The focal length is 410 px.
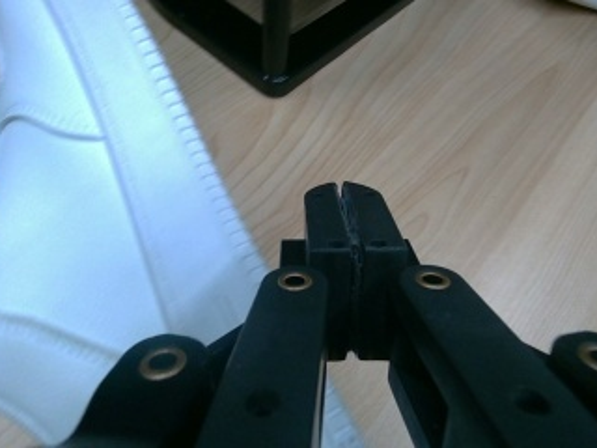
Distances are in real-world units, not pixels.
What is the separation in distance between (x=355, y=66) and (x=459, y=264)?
0.162m

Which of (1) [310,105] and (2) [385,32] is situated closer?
(1) [310,105]

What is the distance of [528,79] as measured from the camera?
308 mm

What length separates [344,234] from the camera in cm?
9.2

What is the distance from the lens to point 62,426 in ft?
0.539

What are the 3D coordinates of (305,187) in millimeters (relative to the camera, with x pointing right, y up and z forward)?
(4, 22, 245)

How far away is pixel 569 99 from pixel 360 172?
0.615 ft

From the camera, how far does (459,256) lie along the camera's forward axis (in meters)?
0.233

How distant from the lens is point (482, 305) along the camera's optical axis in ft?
0.226

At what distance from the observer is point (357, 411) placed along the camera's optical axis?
0.627 ft

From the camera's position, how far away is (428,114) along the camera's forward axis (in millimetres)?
281

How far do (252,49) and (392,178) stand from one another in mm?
131

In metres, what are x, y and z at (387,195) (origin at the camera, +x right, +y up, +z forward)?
(0.055, 0.018, 0.247)

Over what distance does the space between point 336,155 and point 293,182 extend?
3.5cm

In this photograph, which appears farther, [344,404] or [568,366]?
[344,404]

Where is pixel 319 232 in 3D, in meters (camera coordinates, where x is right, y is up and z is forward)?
(0.005, -0.002, 0.093)

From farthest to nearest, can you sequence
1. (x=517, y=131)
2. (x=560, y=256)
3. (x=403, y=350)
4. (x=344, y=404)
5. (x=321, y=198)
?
(x=517, y=131), (x=560, y=256), (x=344, y=404), (x=321, y=198), (x=403, y=350)

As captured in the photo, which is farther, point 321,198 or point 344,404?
point 344,404

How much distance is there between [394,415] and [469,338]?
0.151 metres

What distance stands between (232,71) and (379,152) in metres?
0.118

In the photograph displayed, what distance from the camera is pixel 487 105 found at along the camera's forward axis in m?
0.290

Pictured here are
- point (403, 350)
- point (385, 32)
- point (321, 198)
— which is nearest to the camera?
point (403, 350)

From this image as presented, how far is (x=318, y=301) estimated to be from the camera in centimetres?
7.2
